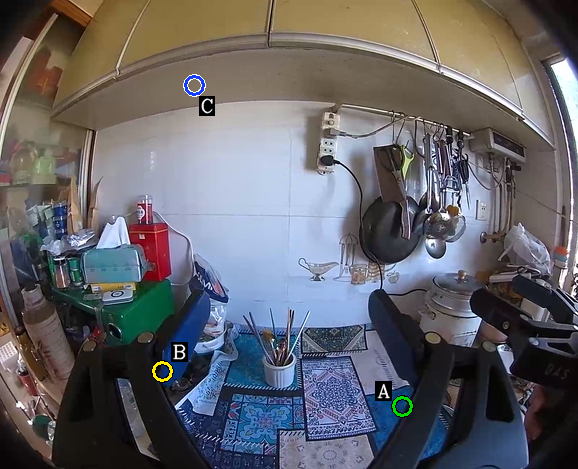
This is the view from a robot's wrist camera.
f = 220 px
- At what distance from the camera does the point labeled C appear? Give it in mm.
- 487 millimetres
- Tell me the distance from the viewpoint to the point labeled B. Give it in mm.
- 58 millimetres
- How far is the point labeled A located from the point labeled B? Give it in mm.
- 644 millimetres
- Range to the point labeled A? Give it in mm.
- 399 millimetres
